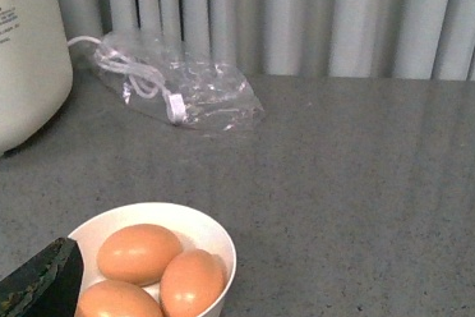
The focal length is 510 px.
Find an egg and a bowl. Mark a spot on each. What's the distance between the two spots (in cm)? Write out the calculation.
Egg: pixel (135, 255), depth ≈ 34.4 cm
Bowl: pixel (198, 230), depth ≈ 36.7 cm
Offset across the image ≈ 4.2 cm
Depth offset = 36.7 - 34.4 = 2.3 cm
Straight-line distance = √(offset across the image² + depth offset²) = √(4.2² + 2.3²) = 4.8 cm
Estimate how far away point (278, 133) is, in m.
0.561
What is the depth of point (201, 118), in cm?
57.2
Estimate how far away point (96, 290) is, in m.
0.311
